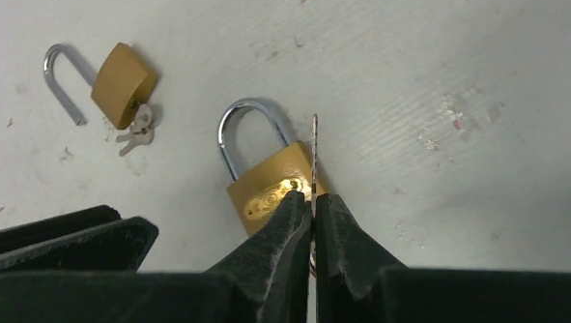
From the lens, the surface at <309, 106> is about 28.1 cm away.
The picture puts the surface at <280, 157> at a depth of 27.6 cm.
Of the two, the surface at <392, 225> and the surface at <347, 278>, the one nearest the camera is the surface at <347, 278>.
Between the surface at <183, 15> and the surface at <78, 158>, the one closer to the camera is the surface at <183, 15>.
